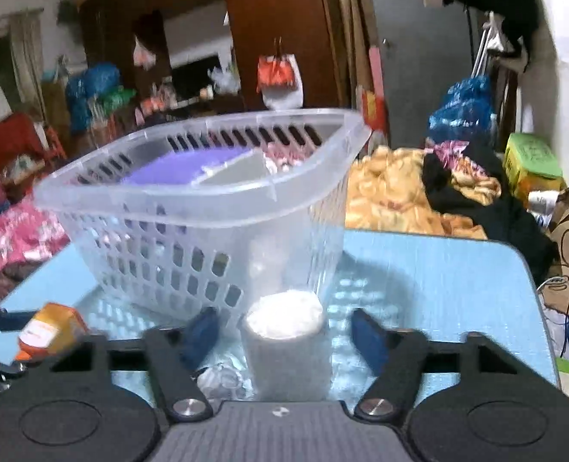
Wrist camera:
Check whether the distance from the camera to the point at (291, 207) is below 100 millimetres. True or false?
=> false
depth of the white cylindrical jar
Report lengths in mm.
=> 124
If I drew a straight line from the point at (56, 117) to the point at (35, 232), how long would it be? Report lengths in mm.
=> 2635
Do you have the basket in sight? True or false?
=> true
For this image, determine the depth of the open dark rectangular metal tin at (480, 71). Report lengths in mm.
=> not in frame
